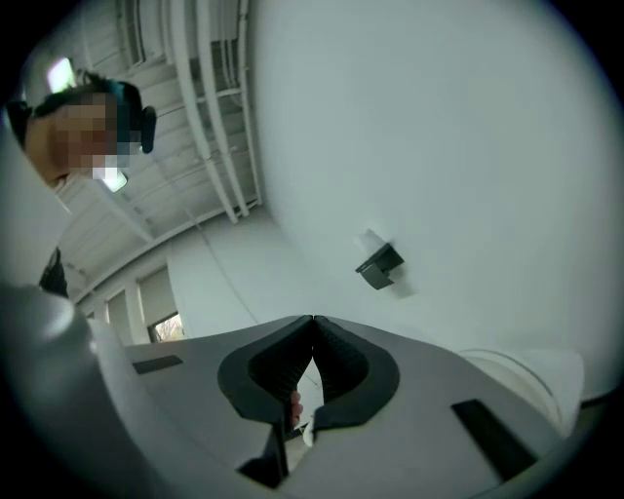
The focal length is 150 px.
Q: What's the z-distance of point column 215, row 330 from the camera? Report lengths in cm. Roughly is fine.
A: Approx. 128 cm.
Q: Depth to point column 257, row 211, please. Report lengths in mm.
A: Approx. 2146 mm.
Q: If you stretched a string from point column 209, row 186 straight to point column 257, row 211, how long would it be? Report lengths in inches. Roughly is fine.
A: Approx. 30 in.
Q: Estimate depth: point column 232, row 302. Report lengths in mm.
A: Approx. 1455 mm.
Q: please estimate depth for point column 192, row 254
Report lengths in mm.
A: Approx. 1683 mm.
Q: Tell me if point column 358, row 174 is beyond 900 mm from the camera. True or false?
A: False.
